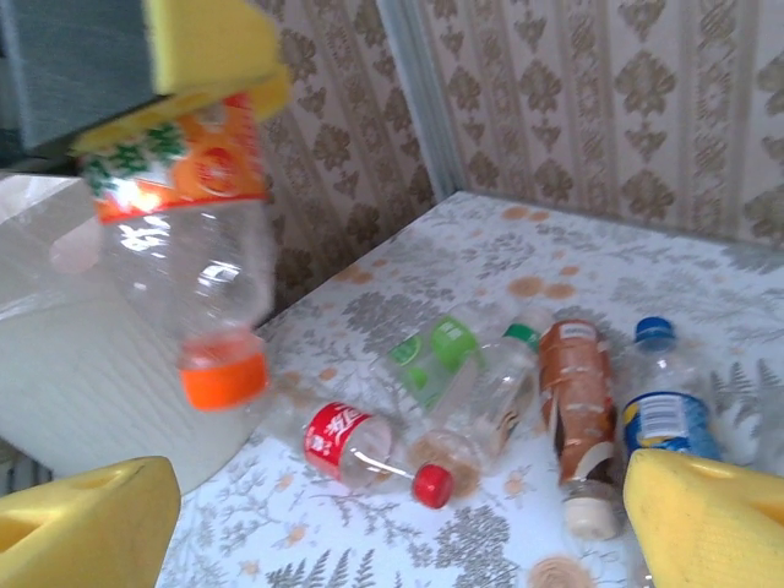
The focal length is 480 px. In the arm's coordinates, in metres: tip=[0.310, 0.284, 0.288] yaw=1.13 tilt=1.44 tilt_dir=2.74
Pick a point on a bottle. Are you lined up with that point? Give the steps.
Bottle: pixel (474, 417)
Going straight down, the gripper lands: below the picture
Error right in the picture ~ -0.003 m
Error up in the picture ~ 0.210 m
Picture right, in the arm's axes = (cos(yaw), sin(yaw)) = (cos(1.13), sin(1.13)) = (0.427, 0.904)
Picture up, in the arm's axes = (-sin(yaw), cos(yaw)) = (-0.904, 0.427)
Move = error right * picture right + error up * picture up = -0.003 * (0.427, 0.904) + 0.210 * (-0.904, 0.427) = (-0.191, 0.087) m
Target = tip + move = (0.310, 0.284) + (-0.191, 0.087) = (0.119, 0.371) m
Distance to move = sqrt((-0.191)**2 + 0.087**2) = 0.210 m
Lined up (within 0.02 m)? 0.210 >= 0.02, so no
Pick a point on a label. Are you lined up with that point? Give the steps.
Label: pixel (327, 434)
Going straight down, the gripper lands: below the picture
Error right in the picture ~ -0.124 m
Error up in the picture ~ 0.210 m
Picture right, in the arm's axes = (cos(yaw), sin(yaw)) = (cos(1.13), sin(1.13)) = (0.427, 0.904)
Picture up, in the arm's axes = (-sin(yaw), cos(yaw)) = (-0.904, 0.427)
Move = error right * picture right + error up * picture up = -0.124 * (0.427, 0.904) + 0.210 * (-0.904, 0.427) = (-0.243, -0.022) m
Target = tip + move = (0.310, 0.284) + (-0.243, -0.022) = (0.067, 0.262) m
Distance to move = sqrt((-0.243)**2 + (-0.022)**2) = 0.244 m
Lined up (within 0.02 m)? 0.244 >= 0.02, so no
